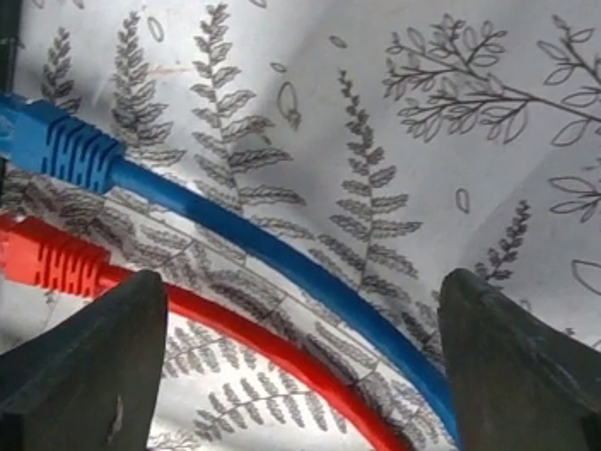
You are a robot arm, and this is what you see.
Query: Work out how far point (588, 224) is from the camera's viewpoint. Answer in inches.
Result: About 5.5in from the camera.
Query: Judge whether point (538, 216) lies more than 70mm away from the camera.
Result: yes
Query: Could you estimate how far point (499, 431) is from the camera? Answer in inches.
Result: Estimated at 4.1in.
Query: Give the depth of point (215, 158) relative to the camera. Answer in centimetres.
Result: Depth: 15.8cm.
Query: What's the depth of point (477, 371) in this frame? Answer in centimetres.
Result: It's roughly 11.5cm from the lens.
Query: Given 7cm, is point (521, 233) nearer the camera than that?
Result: no
